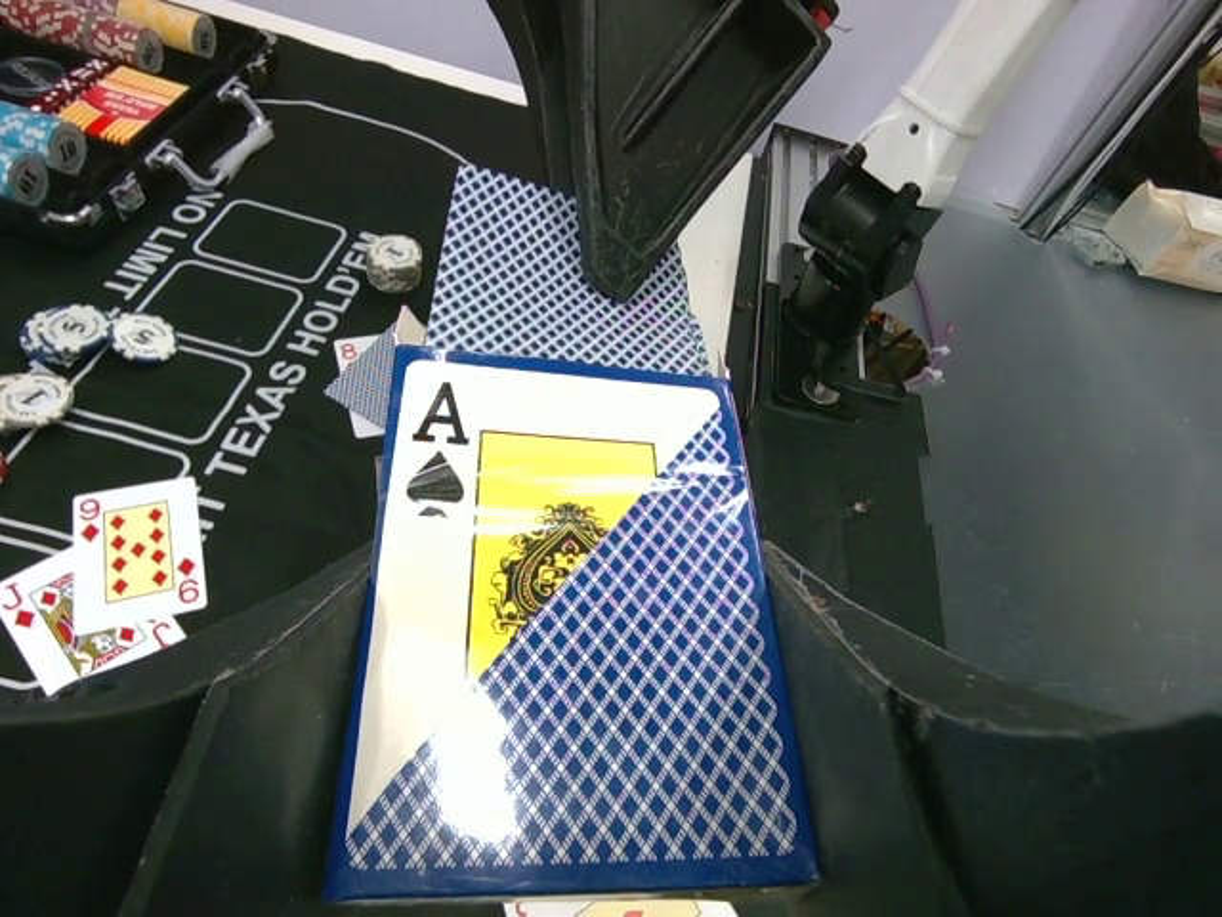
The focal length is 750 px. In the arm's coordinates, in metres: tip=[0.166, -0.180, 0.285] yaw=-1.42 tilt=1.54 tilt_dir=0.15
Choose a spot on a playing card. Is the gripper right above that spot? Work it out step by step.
Playing card: at (134, 533)
Where the gripper would land: (581, 553)
Offset right in the image: about -0.216 m
Offset up in the image: about 0.141 m
Image right, in the arm's axes = (cos(yaw), sin(yaw)) = (cos(-1.42), sin(-1.42)) = (0.150, -0.989)
Image up, in the arm's axes = (-sin(yaw), cos(yaw)) = (0.989, 0.150)
Move = offset right * image right + offset up * image up = -0.216 * (0.150, -0.989) + 0.141 * (0.989, 0.150) = (0.107, 0.235) m
Target = tip + move = (0.166, -0.180) + (0.107, 0.235) = (0.273, 0.055) m
Length of the move = sqrt(0.107^2 + 0.235^2) = 0.258 m
Lined up (within 0.02 m)? 0.258 >= 0.02, so no
